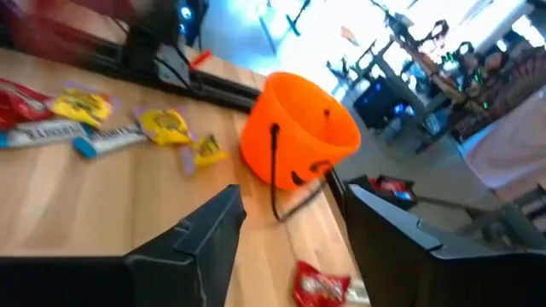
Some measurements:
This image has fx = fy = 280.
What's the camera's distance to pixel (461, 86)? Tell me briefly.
That's 10.5 ft.

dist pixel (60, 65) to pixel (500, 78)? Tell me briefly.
I'd say 15.4 ft.

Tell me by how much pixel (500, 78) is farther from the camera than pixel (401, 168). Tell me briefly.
Pixel (500, 78) sits 2.0 ft further back.

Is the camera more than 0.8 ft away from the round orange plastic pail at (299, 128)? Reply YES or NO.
YES.

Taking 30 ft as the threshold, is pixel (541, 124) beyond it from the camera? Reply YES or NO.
NO.

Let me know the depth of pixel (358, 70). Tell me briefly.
Depth: 13.7 ft.

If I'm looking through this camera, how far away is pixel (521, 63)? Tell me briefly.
It's about 11.7 ft away.

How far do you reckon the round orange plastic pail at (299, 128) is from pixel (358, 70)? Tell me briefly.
It comes to 13.7 ft.

